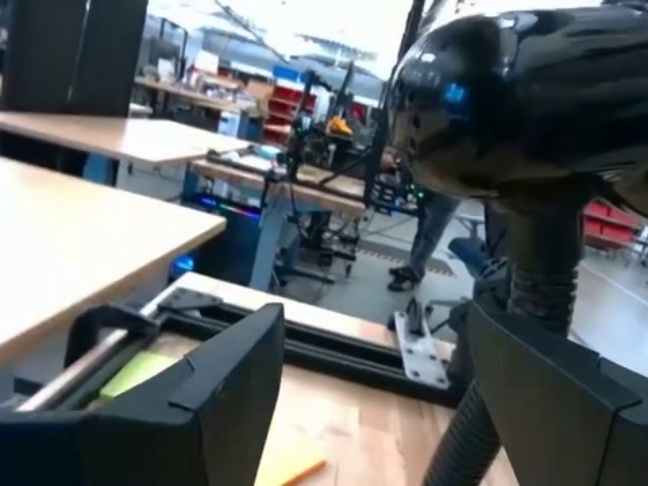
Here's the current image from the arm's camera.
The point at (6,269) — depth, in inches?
The camera is 23.4 in from the point at (6,269).
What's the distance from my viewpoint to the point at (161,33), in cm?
438.6 cm from the camera.
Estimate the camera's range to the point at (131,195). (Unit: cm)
Roughly 110.1 cm from the viewpoint.
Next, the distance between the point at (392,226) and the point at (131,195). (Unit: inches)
Estimated: 116.8 in.
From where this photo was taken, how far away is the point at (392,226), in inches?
The camera is 152.1 in from the point at (392,226).
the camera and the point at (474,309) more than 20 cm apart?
No
